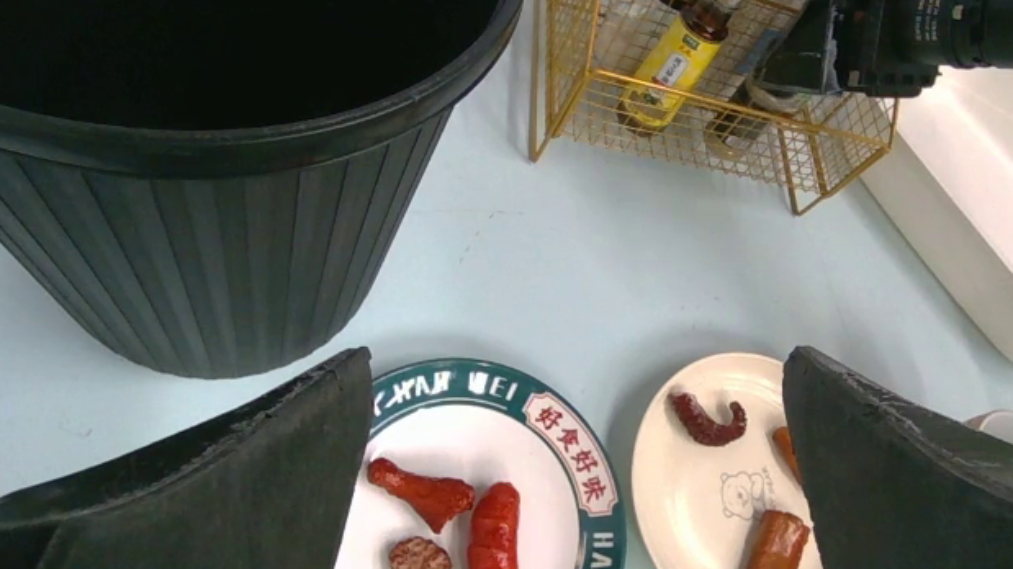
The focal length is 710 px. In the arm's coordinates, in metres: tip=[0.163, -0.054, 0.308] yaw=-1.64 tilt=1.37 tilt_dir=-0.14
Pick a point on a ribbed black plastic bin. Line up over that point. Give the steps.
Ribbed black plastic bin: at (187, 53)
Where the gripper would land: (402, 537)
Gap right in the picture ≈ -0.159 m
Gap up in the picture ≈ 0.244 m
Picture right, in the arm's axes = (cos(yaw), sin(yaw)) = (cos(-1.64), sin(-1.64)) = (-0.069, -0.998)
Picture up, in the arm's axes = (-sin(yaw), cos(yaw)) = (0.998, -0.069)
Move = gap right × picture right + gap up × picture up = -0.159 × (-0.069, -0.998) + 0.244 × (0.998, -0.069) = (0.254, 0.142) m
Goal = tip + move = (0.163, -0.054) + (0.254, 0.142) = (0.417, 0.088) m
Length of the move = √(0.254² + 0.142²) = 0.291 m
Lined up before the move (within 0.02 m)? 0.291 ≥ 0.02, so no
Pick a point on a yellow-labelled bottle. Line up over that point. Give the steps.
Yellow-labelled bottle: at (683, 53)
Where the gripper would land: (402, 537)
Gap right in the picture ≈ 0.142 m
Gap up in the picture ≈ 0.312 m
Picture right, in the arm's axes = (cos(yaw), sin(yaw)) = (cos(-1.64), sin(-1.64)) = (-0.069, -0.998)
Picture up, in the arm's axes = (-sin(yaw), cos(yaw)) = (0.998, -0.069)
Move = gap right × picture right + gap up × picture up = 0.142 × (-0.069, -0.998) + 0.312 × (0.998, -0.069) = (0.302, -0.163) m
Goal = tip + move = (0.163, -0.054) + (0.302, -0.163) = (0.465, -0.217) m
Length of the move = √(0.302² + (-0.163)²) = 0.343 m
Lined up before the move (within 0.02 m)? 0.343 ≥ 0.02, so no
